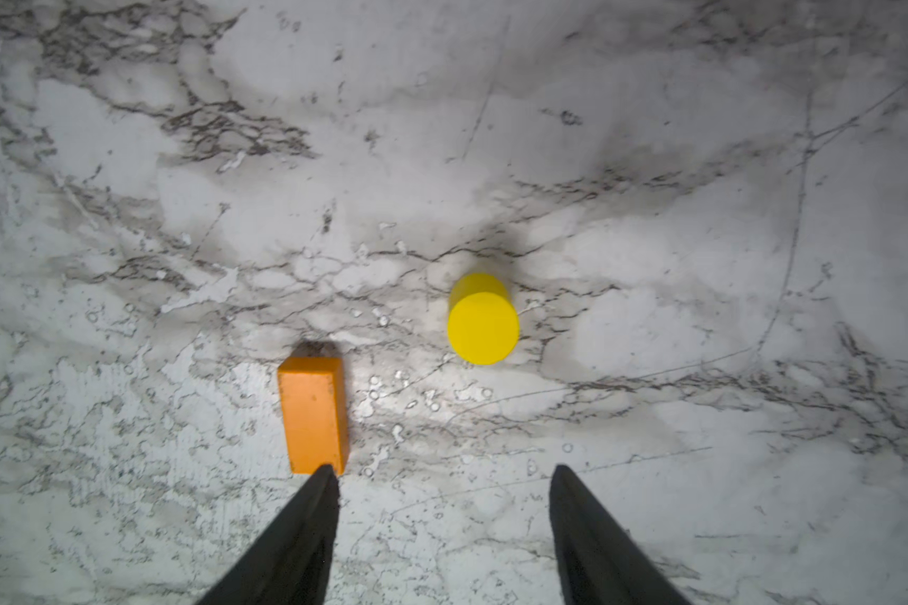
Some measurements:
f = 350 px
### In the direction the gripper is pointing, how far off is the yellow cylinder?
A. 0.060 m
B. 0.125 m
A

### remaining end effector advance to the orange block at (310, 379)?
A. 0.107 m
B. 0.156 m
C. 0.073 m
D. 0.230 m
C

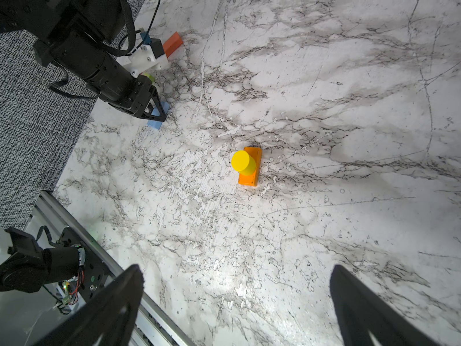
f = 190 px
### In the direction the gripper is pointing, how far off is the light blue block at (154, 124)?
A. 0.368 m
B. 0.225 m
A

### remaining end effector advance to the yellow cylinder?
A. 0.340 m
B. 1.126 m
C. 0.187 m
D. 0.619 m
C

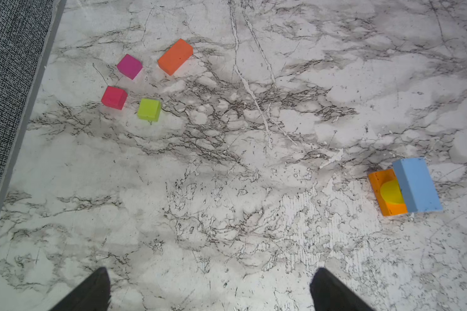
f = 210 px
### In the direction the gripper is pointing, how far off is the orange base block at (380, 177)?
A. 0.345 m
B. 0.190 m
B

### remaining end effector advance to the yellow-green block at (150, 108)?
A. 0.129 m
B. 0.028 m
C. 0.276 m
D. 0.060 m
C

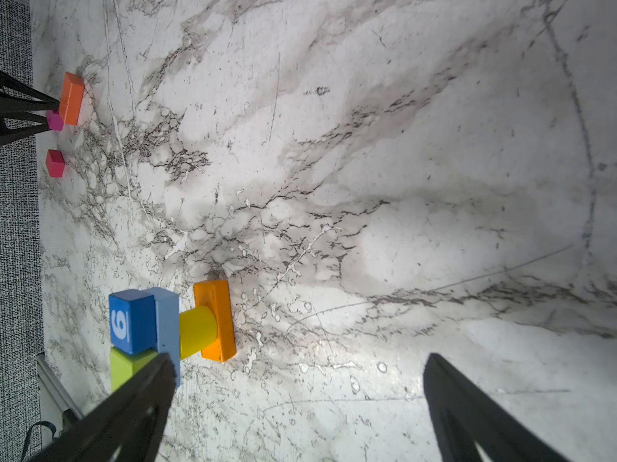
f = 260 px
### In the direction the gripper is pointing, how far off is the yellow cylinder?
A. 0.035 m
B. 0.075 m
B

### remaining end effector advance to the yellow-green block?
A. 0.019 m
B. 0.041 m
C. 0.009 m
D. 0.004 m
B

